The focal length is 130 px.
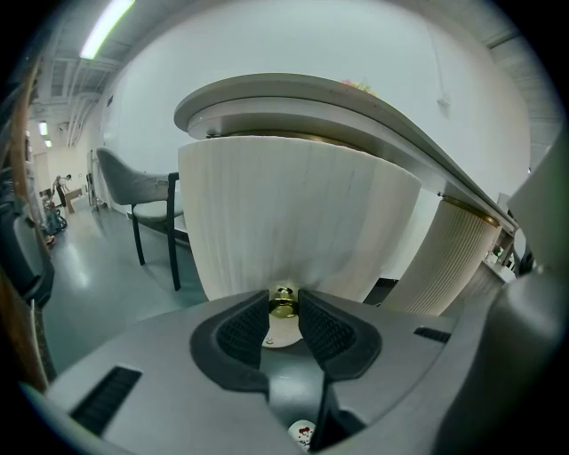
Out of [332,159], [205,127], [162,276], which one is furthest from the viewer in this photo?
[162,276]

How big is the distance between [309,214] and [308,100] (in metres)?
0.098

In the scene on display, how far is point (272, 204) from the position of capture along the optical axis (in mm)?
94

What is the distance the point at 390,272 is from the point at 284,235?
3.615 feet

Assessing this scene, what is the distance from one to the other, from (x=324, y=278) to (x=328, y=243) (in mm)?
33

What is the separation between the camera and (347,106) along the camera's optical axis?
0.286 ft

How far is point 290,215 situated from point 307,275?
0.175 ft

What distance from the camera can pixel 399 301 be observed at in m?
0.502

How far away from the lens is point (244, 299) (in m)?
0.094

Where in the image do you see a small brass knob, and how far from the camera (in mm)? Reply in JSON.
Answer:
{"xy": [283, 300], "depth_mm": 105}

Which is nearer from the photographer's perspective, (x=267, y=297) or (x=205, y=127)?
(x=267, y=297)

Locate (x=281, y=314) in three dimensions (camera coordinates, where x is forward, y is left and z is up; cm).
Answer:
(10.5, 0.2, -7.8)

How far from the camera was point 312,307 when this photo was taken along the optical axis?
0.091 metres

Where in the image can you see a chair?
(147, 192)

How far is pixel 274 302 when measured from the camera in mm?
106

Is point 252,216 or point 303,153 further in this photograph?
point 252,216

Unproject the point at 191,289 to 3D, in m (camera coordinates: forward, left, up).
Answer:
(0.700, 0.574, -0.402)

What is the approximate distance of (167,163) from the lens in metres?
0.843

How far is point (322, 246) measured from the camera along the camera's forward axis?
100mm
